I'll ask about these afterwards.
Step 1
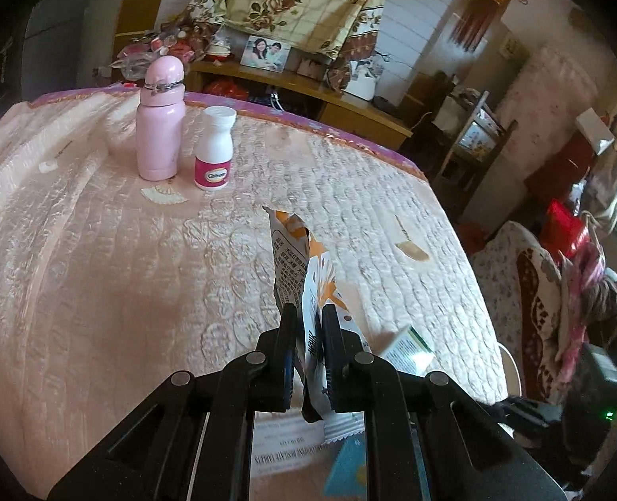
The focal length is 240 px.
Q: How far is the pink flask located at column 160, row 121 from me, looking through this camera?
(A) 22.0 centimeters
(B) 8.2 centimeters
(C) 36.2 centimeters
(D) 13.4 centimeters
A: (A) 22.0 centimeters
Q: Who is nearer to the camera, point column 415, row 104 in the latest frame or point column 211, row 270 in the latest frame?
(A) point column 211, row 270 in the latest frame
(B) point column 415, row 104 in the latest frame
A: (A) point column 211, row 270 in the latest frame
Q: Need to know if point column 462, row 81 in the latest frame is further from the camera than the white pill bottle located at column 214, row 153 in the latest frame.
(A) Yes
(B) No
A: (A) Yes
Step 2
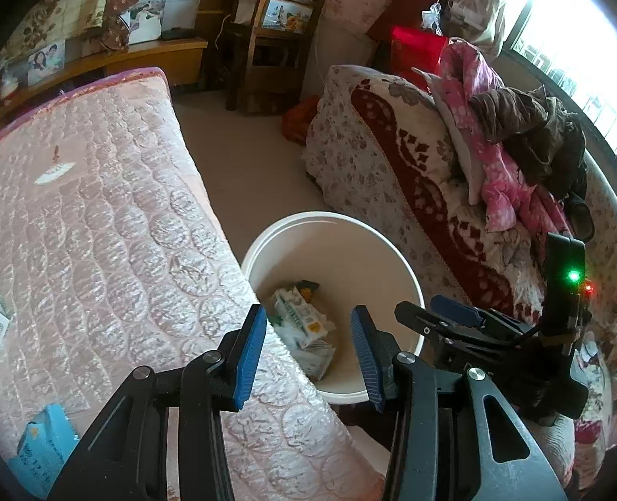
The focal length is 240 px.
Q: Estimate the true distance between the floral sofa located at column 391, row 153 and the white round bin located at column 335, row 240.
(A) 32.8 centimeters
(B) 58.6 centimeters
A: (A) 32.8 centimeters
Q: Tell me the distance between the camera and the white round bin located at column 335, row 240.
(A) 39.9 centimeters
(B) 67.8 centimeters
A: (A) 39.9 centimeters
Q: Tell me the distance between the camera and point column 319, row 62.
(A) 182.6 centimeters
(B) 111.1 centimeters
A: (B) 111.1 centimeters
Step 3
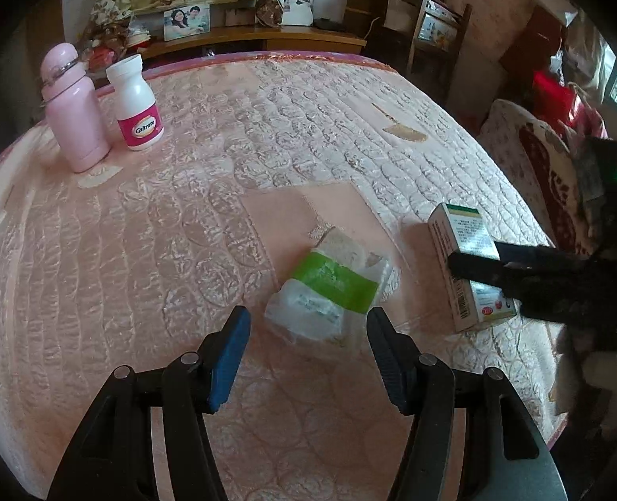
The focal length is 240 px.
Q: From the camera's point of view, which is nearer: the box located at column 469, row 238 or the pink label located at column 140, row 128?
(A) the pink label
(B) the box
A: (B) the box
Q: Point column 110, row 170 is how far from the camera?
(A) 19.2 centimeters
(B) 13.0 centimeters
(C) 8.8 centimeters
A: (A) 19.2 centimeters
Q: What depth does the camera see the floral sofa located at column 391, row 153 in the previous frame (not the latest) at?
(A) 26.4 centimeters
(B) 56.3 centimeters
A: (B) 56.3 centimeters
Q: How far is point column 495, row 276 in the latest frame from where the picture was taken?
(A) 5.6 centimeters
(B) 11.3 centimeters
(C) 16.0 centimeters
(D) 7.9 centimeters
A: (B) 11.3 centimeters
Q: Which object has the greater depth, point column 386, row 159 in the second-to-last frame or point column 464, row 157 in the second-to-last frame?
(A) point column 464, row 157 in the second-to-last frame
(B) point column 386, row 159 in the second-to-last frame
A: (B) point column 386, row 159 in the second-to-last frame
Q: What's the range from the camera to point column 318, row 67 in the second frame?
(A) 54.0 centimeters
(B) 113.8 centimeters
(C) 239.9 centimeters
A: (B) 113.8 centimeters
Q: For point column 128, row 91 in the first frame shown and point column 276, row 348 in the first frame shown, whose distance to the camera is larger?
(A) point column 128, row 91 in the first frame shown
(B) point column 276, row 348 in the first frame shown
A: (A) point column 128, row 91 in the first frame shown
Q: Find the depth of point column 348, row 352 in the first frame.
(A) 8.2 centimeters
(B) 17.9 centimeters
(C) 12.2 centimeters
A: (A) 8.2 centimeters
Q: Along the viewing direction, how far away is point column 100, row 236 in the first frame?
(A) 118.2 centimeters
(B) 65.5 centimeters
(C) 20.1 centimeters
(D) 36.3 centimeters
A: (C) 20.1 centimeters
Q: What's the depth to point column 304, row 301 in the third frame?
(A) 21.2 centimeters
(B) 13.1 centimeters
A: (B) 13.1 centimeters
